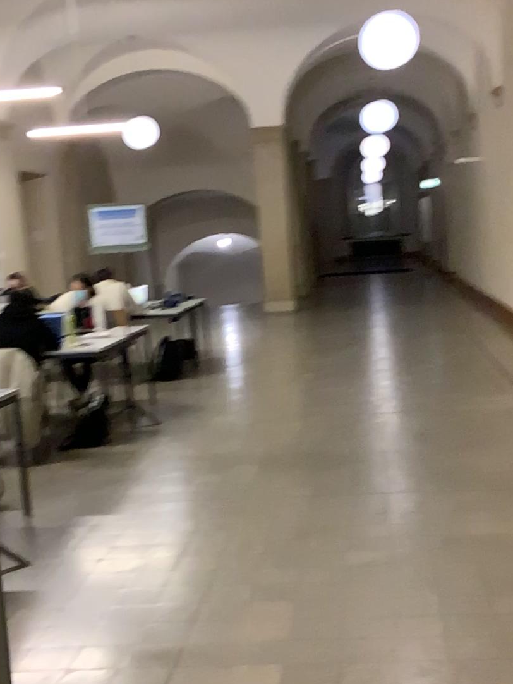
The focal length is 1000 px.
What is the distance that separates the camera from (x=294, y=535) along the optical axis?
4.90 m

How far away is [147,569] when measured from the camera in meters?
4.61

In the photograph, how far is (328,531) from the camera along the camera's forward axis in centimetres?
493

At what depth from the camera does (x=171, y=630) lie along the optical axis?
3899mm

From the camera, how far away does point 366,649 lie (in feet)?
11.8

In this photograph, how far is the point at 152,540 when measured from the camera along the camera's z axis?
16.3ft
